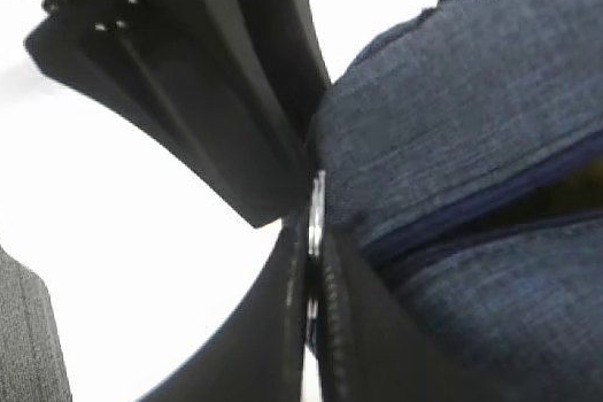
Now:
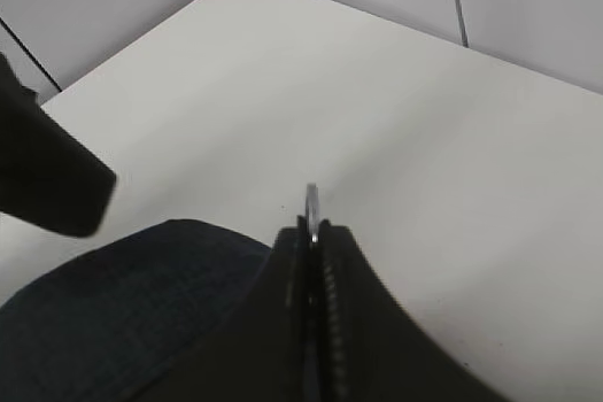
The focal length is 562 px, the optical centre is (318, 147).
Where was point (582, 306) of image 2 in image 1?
out of view
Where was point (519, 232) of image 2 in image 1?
out of view
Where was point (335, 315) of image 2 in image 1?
on the gripper
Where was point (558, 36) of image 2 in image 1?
out of view
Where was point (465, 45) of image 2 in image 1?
out of view
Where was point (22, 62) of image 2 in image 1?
out of view
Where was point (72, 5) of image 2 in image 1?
out of view
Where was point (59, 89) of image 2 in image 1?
out of view
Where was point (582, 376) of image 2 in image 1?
out of view
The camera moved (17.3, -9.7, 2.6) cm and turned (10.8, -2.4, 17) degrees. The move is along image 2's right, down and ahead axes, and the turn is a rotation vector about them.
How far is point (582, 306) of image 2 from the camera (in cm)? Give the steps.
Same point in image 1: out of view, so can't triangulate
Depth: about 29.6 cm
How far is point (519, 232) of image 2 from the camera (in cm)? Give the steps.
Same point in image 1: out of view, so can't triangulate
Depth: about 34.1 cm
